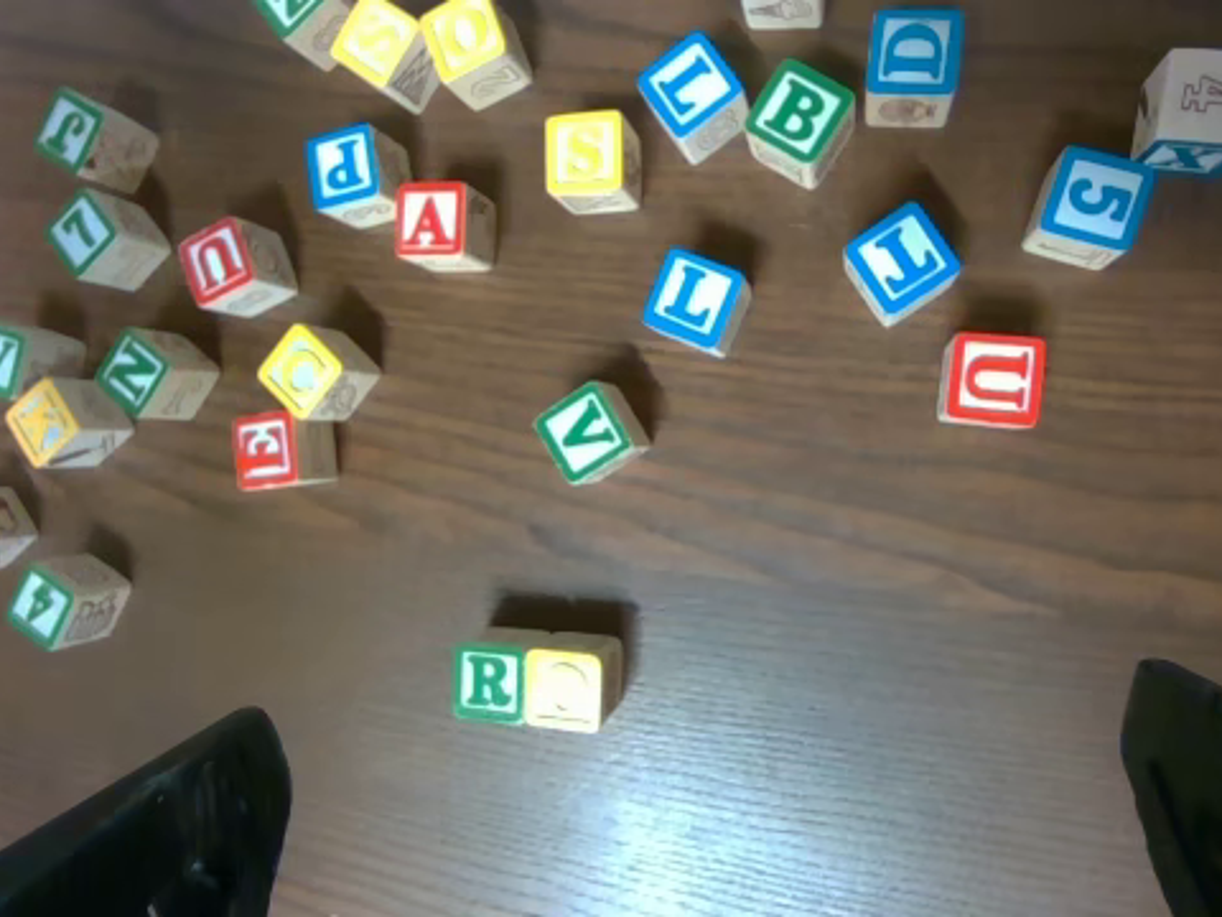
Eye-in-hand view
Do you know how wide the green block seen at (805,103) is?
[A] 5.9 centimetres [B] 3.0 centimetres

[B] 3.0 centimetres

